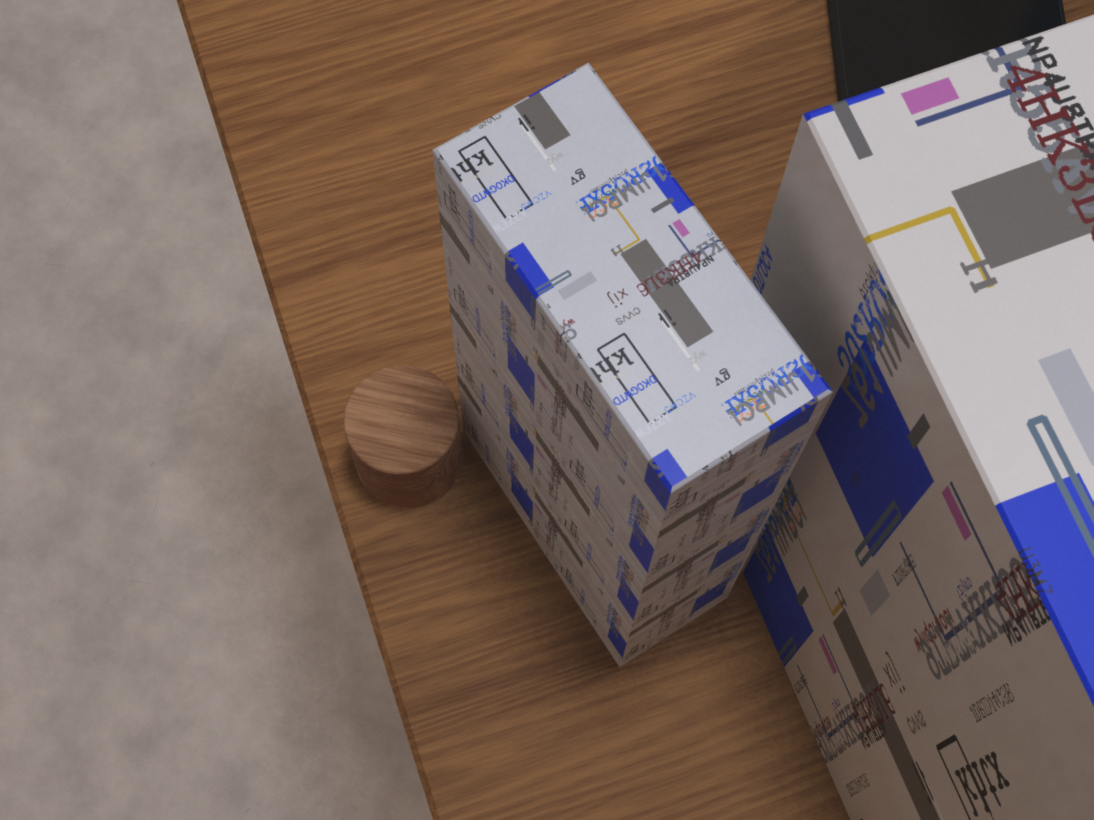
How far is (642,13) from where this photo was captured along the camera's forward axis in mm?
551

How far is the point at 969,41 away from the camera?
540mm

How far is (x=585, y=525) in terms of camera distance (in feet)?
1.329

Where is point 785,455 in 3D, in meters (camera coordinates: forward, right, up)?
(0.345, 0.050, -0.009)

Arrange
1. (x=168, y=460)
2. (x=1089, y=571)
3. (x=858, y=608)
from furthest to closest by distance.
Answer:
1. (x=168, y=460)
2. (x=858, y=608)
3. (x=1089, y=571)

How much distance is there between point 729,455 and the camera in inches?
12.31

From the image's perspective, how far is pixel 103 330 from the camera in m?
1.417

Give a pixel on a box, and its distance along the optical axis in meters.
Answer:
[614, 361], 0.318 meters

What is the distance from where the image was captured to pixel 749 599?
48.6cm

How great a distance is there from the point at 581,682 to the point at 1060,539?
0.731ft

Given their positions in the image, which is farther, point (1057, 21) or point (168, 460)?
point (168, 460)

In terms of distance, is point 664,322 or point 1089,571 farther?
point 664,322

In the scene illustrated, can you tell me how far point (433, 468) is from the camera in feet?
1.529

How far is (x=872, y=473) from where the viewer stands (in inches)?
13.24

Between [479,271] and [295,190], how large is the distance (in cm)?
18.8

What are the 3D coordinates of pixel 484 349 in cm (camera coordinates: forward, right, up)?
(39.9, -1.5, 1.5)

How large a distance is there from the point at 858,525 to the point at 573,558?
10.8 centimetres

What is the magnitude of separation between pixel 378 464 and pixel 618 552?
100 millimetres
